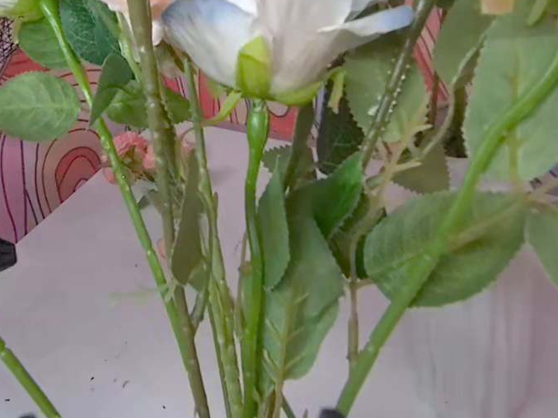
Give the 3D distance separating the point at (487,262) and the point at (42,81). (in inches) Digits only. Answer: 7.8
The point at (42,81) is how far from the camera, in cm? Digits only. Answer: 24.6
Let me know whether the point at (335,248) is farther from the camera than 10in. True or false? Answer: false
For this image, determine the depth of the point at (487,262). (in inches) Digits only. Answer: 7.3
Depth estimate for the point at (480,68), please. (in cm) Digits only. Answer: 18.0
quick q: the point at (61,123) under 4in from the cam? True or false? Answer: false
